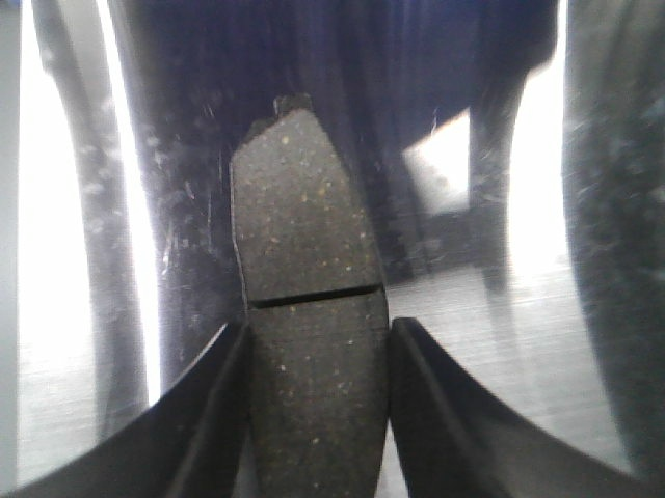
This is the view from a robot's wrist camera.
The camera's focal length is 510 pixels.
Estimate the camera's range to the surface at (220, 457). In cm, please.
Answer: 8.6 cm
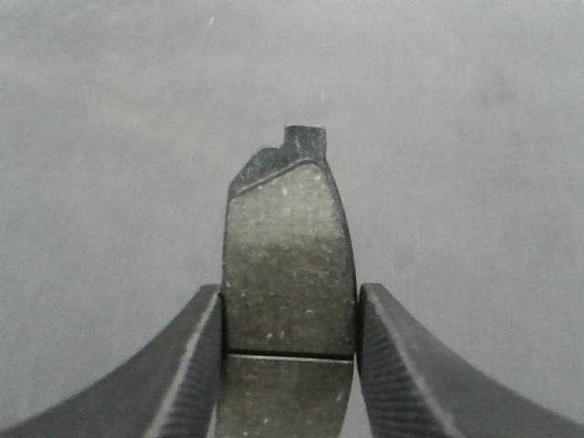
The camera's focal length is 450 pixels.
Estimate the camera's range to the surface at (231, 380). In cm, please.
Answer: 11.5 cm
